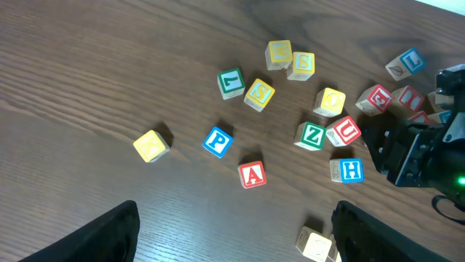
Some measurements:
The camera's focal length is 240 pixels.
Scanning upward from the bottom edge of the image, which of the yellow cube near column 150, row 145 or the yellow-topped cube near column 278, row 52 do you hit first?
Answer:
The yellow cube.
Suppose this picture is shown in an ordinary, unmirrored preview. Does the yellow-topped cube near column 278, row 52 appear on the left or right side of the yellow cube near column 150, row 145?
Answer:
Right.
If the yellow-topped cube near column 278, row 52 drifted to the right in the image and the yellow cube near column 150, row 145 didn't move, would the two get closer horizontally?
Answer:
No.
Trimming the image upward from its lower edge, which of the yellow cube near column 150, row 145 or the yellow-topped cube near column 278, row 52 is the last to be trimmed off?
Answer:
The yellow-topped cube.
